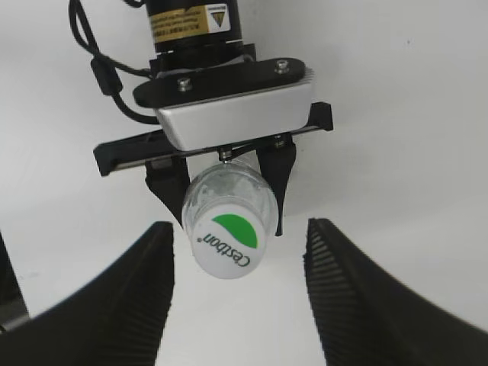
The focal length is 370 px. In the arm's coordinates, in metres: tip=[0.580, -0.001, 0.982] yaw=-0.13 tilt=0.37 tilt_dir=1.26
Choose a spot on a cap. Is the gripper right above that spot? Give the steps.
Cap: pixel (225, 241)
Going straight down, the gripper lands at: (234, 223)
Offset right in the picture ≈ -0.004 m
Offset up in the picture ≈ -0.009 m
Picture right, in the arm's axes = (cos(yaw), sin(yaw)) = (cos(-0.13), sin(-0.13)) = (0.992, -0.130)
Picture up, in the arm's axes = (-sin(yaw), cos(yaw)) = (0.130, 0.992)
Move = offset right × picture right + offset up × picture up = -0.004 × (0.992, -0.130) + (-0.009) × (0.130, 0.992) = (-0.005, -0.008) m
New position = tip + move = (0.580, -0.001) + (-0.005, -0.008) = (0.575, -0.009) m
Distance to move = √((-0.005)² + (-0.008)²) = 0.009 m
Lined up (within 0.02 m)? 0.009 < 0.02, so yes
